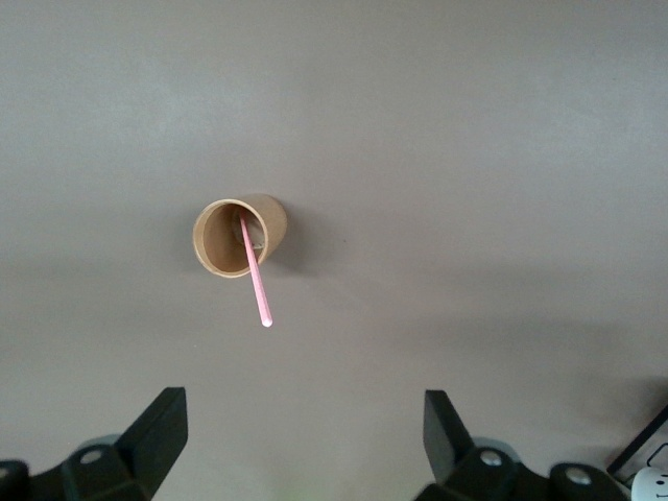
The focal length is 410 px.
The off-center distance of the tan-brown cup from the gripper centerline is 0.124 metres to the left.
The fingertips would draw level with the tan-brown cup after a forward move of 0.305 metres.
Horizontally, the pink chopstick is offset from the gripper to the left.
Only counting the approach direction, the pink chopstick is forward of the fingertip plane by 0.225 metres.
